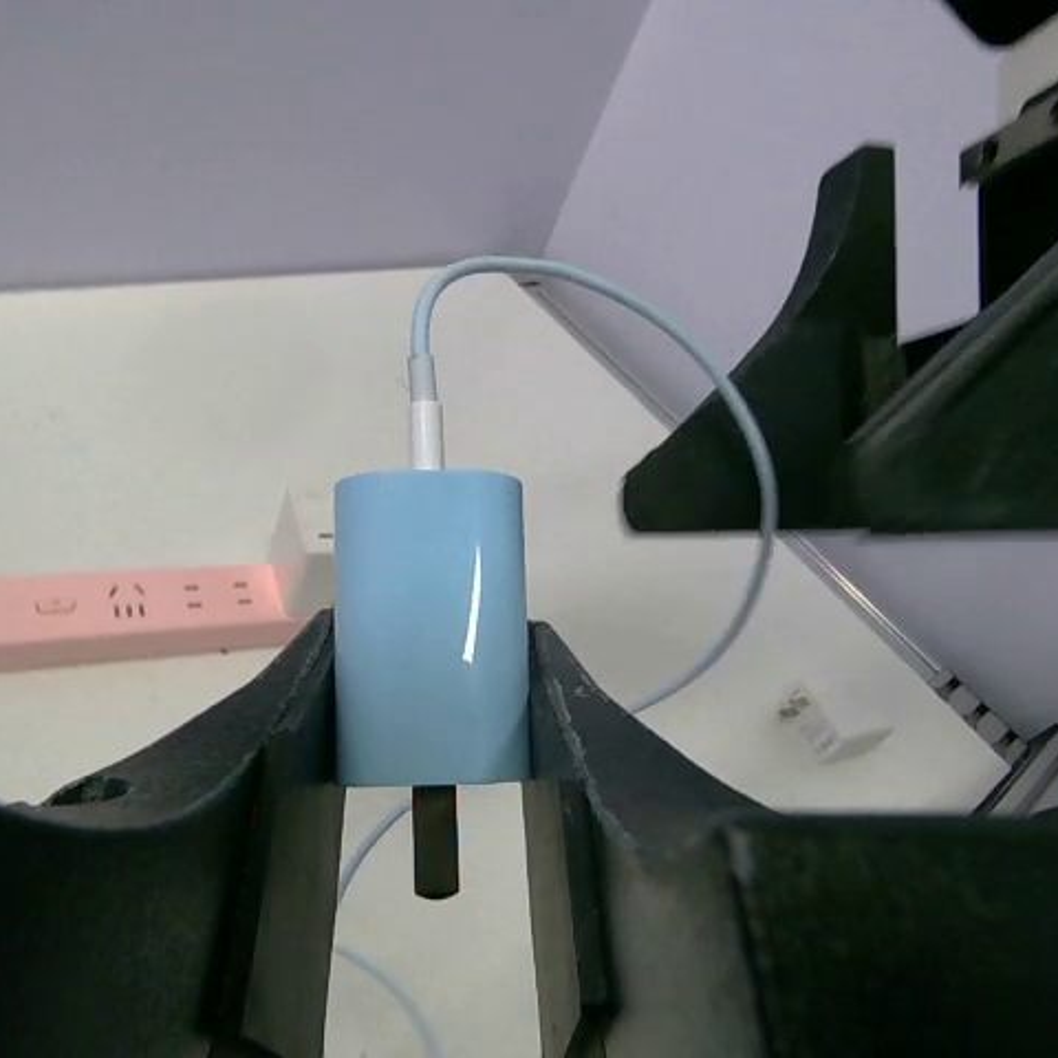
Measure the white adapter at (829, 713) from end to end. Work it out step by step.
Real size ≈ 6.7 cm
Edges: (803, 684), (865, 753)
Size in the image = √((865 − 803)² + (753 − 684)²) = 93 px
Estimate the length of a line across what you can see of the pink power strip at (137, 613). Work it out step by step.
Real size ≈ 4.8 cm
Edges: (136, 572), (140, 658)
Size in the image = √((140 − 136)² + (658 − 572)²) = 86 px
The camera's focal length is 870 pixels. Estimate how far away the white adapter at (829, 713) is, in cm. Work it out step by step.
Distance = focal length × real size ÷ size in the image = 870 × 6.7 ÷ 93 = 62.7 cm
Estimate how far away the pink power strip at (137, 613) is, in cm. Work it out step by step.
Distance = focal length × real size ÷ size in the image = 870 × 4.8 ÷ 86 = 48.6 cm
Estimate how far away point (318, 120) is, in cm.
71.6
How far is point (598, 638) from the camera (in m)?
0.617
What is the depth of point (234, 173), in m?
0.706
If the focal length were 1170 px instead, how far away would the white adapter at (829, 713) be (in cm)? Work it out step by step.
Distance = focal length × real size ÷ size in the image = 1170 × 6.7 ÷ 93 = 84.3 cm
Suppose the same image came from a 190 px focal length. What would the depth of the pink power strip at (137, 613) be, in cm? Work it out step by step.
Distance = focal length × real size ÷ size in the image = 190 × 4.8 ÷ 86 = 10.6 cm
